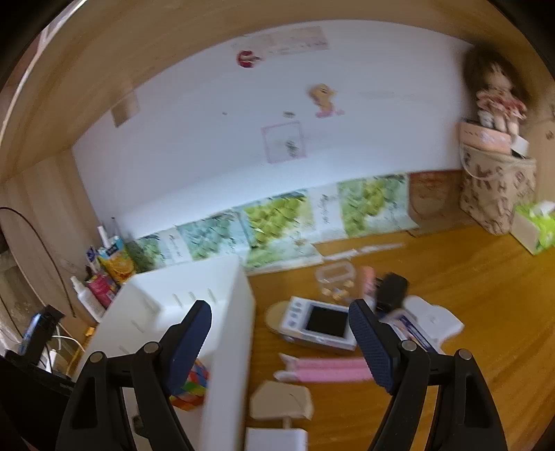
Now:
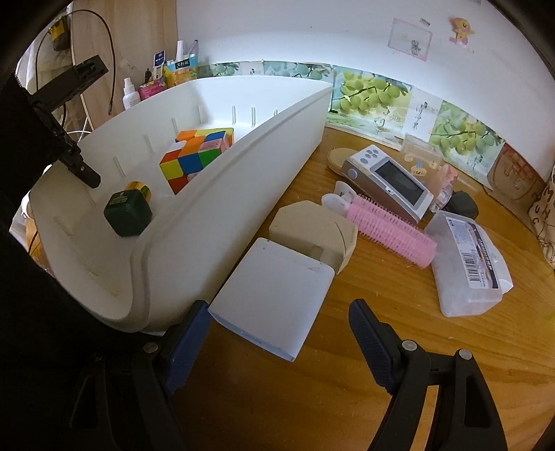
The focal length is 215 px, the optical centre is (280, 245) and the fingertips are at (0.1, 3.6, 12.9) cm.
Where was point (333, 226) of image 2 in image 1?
[291, 398]
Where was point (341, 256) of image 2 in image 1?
[303, 417]
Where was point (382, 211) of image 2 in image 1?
[321, 361]
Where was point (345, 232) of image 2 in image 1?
[300, 399]
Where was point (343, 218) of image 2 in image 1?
[295, 386]
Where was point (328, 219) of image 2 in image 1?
[285, 394]
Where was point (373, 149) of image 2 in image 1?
[295, 302]
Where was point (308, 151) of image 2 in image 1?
[248, 329]
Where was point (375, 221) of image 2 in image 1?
[320, 374]
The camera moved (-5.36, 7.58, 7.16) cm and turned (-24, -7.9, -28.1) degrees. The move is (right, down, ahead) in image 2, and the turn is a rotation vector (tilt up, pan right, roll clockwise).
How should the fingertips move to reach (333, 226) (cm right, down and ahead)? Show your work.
Match in image 1: (291, 398)
Lens distortion: too large to triangulate
Depth by eye ≈ 14.6 cm
Right of the camera = (x - centre x) × depth / focal length = (333 - 280) × 14.6 / 215 = 3.6 cm
Down from the camera = (y - centre y) × depth / focal length = (226 - 245) × 14.6 / 215 = -1.3 cm
From the fingertips = (right, down, depth) - fingertips = (3.6, -1.3, 14.6) - (0.1, 3.6, 12.9) = (3.5, -4.9, 1.7) cm
Between the fingers? no
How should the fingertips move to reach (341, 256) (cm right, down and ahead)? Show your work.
Match in image 1: (303, 417)
Lens distortion: too large to triangulate
Depth by eye ≈ 13.4 cm
Right of the camera = (x - centre x) × depth / focal length = (341 - 280) × 13.4 / 215 = 3.8 cm
Down from the camera = (y - centre y) × depth / focal length = (256 - 245) × 13.4 / 215 = 0.7 cm
From the fingertips = (right, down, depth) - fingertips = (3.8, 0.7, 13.4) - (0.1, 3.6, 12.9) = (3.7, -2.9, 0.5) cm
Between the fingers? no
